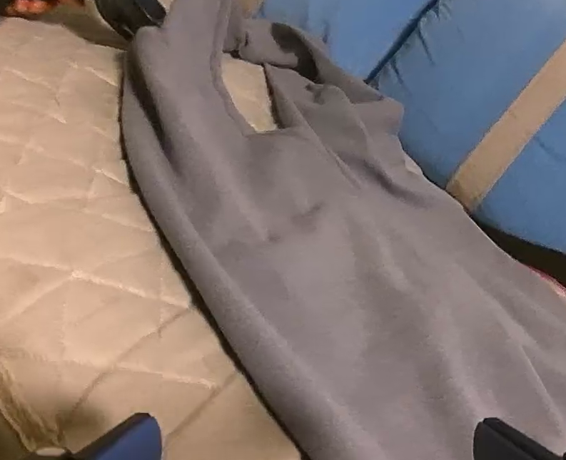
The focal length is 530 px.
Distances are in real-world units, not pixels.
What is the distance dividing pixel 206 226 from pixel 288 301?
0.064 meters

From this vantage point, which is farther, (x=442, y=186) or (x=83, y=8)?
(x=442, y=186)

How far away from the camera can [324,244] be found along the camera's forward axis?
32.3cm

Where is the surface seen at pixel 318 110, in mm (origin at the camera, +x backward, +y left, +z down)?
(-533, -35, -124)

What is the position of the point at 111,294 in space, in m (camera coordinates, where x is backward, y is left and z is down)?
(-0.239, 0.081, 0.029)

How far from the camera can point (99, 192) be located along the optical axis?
0.293 metres

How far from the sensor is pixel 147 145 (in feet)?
1.087

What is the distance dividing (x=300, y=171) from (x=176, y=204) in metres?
0.132

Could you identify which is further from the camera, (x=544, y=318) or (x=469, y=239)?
(x=469, y=239)

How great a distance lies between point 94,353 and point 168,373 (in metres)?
0.034

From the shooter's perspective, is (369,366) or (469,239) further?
(469,239)

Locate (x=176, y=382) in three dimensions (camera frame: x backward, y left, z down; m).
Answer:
(-0.218, 0.046, 0.065)

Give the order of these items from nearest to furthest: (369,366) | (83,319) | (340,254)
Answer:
1. (83,319)
2. (369,366)
3. (340,254)

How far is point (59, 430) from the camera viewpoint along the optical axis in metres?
0.180

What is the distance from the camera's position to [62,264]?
23.7cm

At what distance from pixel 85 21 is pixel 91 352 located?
403mm

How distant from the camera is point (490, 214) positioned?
1.940 ft

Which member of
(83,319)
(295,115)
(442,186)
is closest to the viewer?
(83,319)

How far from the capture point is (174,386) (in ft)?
0.707

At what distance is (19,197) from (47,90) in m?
0.128

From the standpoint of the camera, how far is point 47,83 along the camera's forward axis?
14.08 inches

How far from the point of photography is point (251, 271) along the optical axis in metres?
0.285

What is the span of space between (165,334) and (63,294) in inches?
2.01
